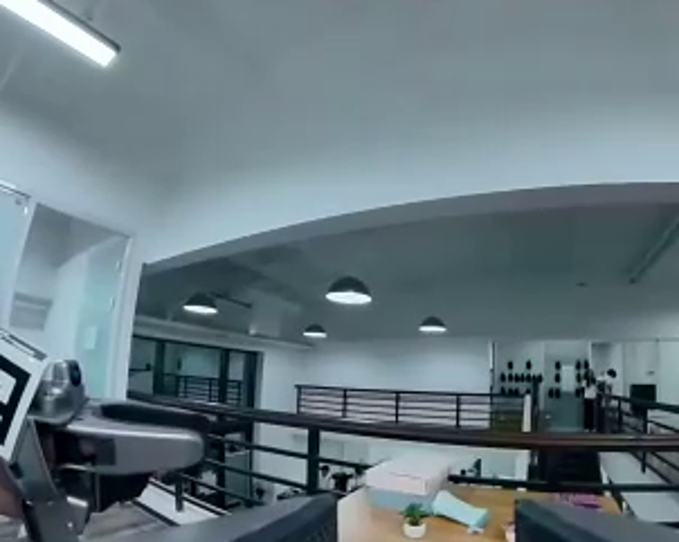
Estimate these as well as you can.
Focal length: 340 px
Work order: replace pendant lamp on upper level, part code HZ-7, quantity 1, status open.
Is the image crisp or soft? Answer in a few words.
Soft and slightly blurry

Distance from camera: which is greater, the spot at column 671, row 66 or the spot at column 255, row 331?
The spot at column 255, row 331.

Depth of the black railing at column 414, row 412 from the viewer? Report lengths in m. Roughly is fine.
Around 6.9 meters.

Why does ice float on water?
Ice floats because it is less dense than liquid water.

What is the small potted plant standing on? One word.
Table

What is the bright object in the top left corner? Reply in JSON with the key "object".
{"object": "ceiling light"}

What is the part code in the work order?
Part code HZ-7

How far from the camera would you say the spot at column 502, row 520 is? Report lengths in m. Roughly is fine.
Around 0.8 meters.

